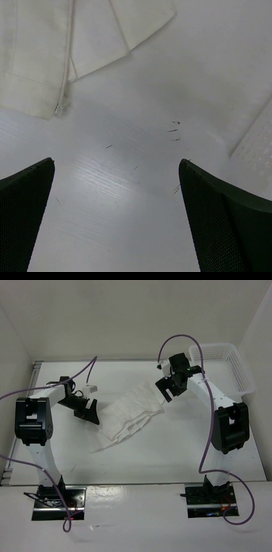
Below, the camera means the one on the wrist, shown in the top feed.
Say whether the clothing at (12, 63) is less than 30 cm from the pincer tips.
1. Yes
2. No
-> 1.
